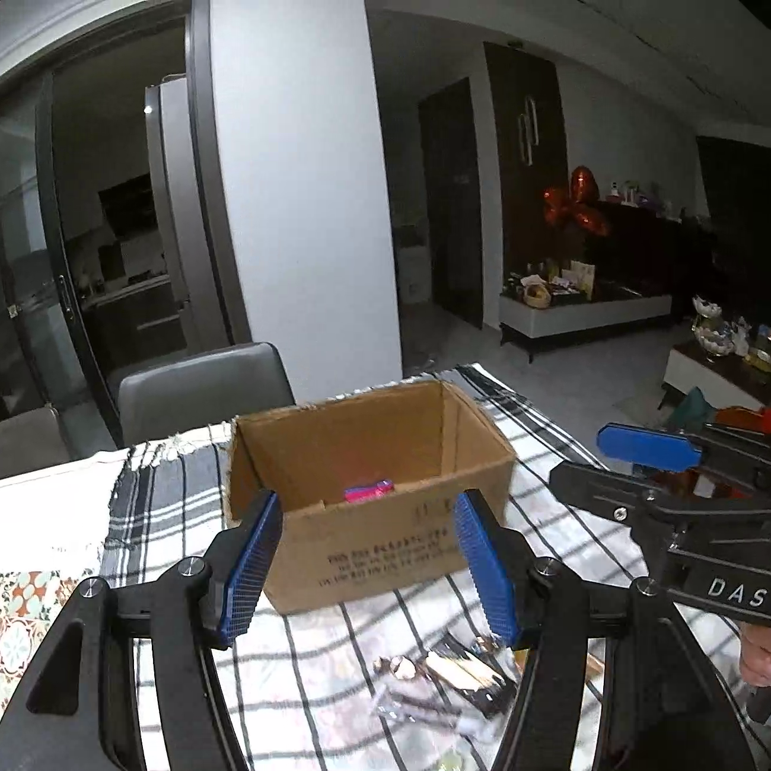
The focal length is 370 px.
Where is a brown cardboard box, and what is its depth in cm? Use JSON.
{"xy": [424, 437], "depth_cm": 42.4}
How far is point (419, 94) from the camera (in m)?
2.47
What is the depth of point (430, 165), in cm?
279.2
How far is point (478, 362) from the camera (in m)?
2.36
